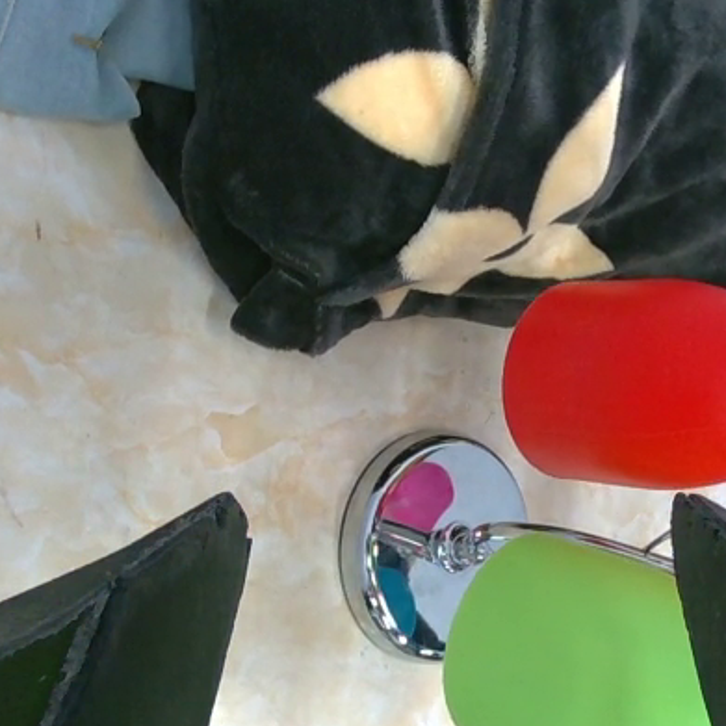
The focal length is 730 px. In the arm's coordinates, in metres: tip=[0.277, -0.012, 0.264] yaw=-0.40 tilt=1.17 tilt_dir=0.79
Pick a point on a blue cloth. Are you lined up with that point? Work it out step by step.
Blue cloth: pixel (30, 43)
Going straight down, the gripper lands at: (115, 524)
Offset right in the image ~ -0.059 m
Offset up in the image ~ 0.196 m
Image right, in the arm's axes = (cos(yaw), sin(yaw)) = (cos(-0.40), sin(-0.40)) = (0.921, -0.389)
Image up, in the arm's axes = (-sin(yaw), cos(yaw)) = (0.389, 0.921)
Move = offset right * image right + offset up * image up = -0.059 * (0.921, -0.389) + 0.196 * (0.389, 0.921) = (0.022, 0.203) m
Target = tip + move = (0.277, -0.012) + (0.022, 0.203) = (0.299, 0.191) m
Length of the move = sqrt(0.022**2 + 0.203**2) = 0.204 m
Lined up (within 0.02 m)? 0.204 >= 0.02, so no
